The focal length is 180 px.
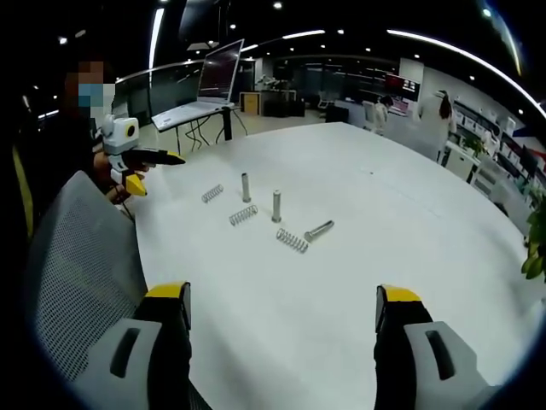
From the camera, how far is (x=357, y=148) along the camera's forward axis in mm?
657

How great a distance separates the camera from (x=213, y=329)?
167mm

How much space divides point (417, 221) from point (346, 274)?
9.61 inches

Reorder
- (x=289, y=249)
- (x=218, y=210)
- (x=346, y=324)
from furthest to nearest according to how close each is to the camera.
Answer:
(x=218, y=210)
(x=289, y=249)
(x=346, y=324)

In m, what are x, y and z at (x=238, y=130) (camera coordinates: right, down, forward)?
(-0.889, -1.682, 3.555)

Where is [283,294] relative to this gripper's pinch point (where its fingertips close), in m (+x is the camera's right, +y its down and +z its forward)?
(0.001, 0.046, 0.085)

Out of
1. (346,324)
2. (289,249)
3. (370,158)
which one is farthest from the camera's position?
(370,158)

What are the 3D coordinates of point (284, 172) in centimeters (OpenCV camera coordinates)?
(1.2, -9.1, 45.5)

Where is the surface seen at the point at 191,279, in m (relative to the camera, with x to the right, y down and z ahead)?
(-0.123, 0.098, 0.216)

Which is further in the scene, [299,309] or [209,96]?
[209,96]

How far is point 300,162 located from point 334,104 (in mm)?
4668

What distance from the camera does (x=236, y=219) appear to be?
313 millimetres

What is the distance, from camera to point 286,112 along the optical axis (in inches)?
184.34

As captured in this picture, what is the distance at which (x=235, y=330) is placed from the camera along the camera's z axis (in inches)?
6.67

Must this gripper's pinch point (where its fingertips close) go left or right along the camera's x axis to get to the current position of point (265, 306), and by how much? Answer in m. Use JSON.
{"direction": "left", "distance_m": 0.021}

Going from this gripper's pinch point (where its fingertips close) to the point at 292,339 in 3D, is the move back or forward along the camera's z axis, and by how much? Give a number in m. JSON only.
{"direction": "forward", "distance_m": 0.038}

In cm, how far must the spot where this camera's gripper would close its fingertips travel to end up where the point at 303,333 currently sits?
9.5

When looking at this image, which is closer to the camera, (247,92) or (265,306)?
(265,306)

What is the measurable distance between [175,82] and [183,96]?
58.8cm

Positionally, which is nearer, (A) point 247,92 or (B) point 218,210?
(B) point 218,210

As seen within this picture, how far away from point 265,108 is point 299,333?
17.363 feet

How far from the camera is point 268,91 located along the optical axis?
4291mm

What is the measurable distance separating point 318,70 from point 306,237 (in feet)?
17.642

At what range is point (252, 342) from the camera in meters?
0.159

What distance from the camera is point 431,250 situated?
0.845 ft

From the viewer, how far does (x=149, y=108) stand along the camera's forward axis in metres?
3.797

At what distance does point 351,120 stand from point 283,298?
15.713 ft
